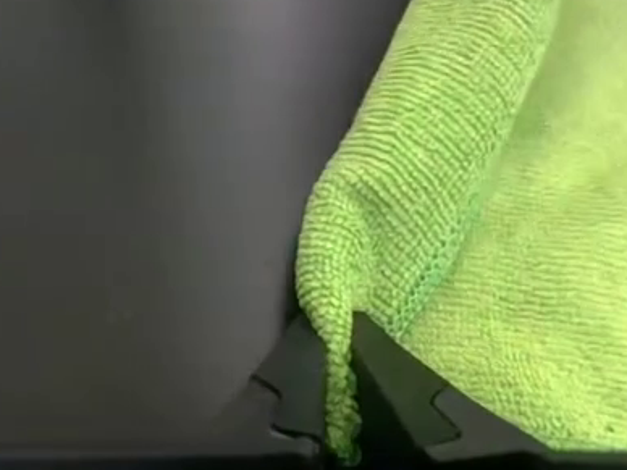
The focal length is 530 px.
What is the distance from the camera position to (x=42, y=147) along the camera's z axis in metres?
0.12

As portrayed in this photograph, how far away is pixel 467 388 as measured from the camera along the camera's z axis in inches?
4.29

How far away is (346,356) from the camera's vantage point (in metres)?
0.09

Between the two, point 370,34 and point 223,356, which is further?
point 370,34

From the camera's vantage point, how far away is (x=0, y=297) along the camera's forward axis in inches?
4.13

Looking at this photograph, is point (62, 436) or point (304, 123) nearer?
point (62, 436)

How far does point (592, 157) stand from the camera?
0.14 meters

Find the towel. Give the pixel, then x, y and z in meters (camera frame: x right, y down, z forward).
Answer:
[610, 226], at (0.074, -0.002, 0.133)

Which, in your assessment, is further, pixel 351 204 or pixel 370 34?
pixel 370 34

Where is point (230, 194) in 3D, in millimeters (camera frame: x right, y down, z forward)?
(-20, -10, 124)

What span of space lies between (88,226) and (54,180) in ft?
0.05

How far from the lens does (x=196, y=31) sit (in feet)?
0.47

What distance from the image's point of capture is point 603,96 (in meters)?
0.15

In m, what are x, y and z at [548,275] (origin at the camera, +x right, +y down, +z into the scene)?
(0.055, 0.009, 0.124)

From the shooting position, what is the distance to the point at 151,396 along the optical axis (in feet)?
0.34

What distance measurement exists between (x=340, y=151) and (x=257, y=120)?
29 mm

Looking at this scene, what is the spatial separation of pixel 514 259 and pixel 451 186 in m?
0.03

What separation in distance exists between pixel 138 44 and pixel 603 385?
14.0 centimetres
